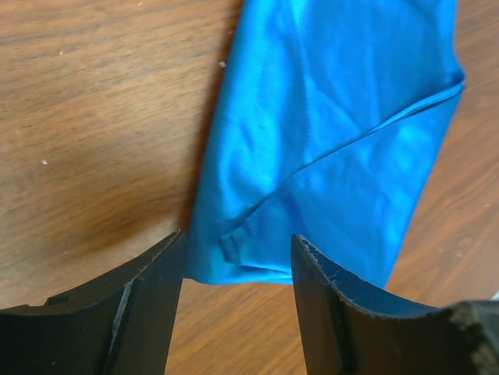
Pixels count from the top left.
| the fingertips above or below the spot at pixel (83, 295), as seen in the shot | above |
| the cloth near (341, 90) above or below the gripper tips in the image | above |
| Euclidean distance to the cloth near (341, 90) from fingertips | 6.2 in |
